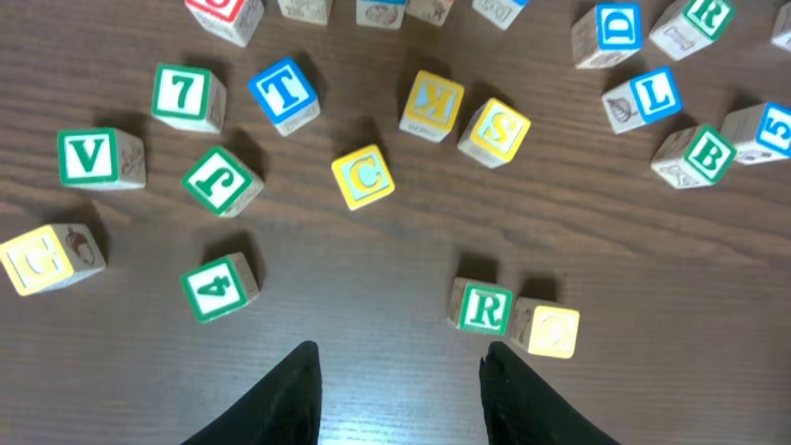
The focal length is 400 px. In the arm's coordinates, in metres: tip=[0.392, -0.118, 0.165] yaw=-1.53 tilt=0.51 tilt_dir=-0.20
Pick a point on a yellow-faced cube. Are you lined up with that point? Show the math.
Yellow-faced cube: at (363, 178)
Spot straight below the gripper: (361, 284)
Offset right in the image ≈ 0.000 m
Offset up in the image ≈ 0.065 m
Image right, in the arm's axes = (cos(yaw), sin(yaw)) = (cos(-1.53), sin(-1.53)) = (0.041, -0.999)
Image up, in the arm's axes = (-sin(yaw), cos(yaw)) = (0.999, 0.041)
Move = offset right × image right + offset up × image up = 0.000 × (0.041, -0.999) + 0.065 × (0.999, 0.041) = (0.065, 0.003) m
New position = tip + move = (0.392, -0.118) + (0.065, 0.003) = (0.457, -0.115) m
Length of the move = √(0.065² + 0.003²) = 0.065 m
Lined up (within 0.02 m)? 0.065 ≥ 0.02, so no
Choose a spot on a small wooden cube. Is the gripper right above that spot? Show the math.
Small wooden cube: at (51, 257)
Spot straight below the gripper: (361, 284)
Offset right in the image ≈ -0.169 m
Offset up in the image ≈ 0.018 m
Image right, in the arm's axes = (cos(yaw), sin(yaw)) = (cos(-1.53), sin(-1.53)) = (0.041, -0.999)
Image up, in the arm's axes = (-sin(yaw), cos(yaw)) = (0.999, 0.041)
Move = offset right × image right + offset up × image up = -0.169 × (0.041, -0.999) + 0.018 × (0.999, 0.041) = (0.011, 0.170) m
New position = tip + move = (0.392, -0.118) + (0.011, 0.170) = (0.403, 0.052) m
Length of the move = √(0.011² + 0.170²) = 0.170 m
Lined up (within 0.02 m)? 0.170 ≥ 0.02, so no
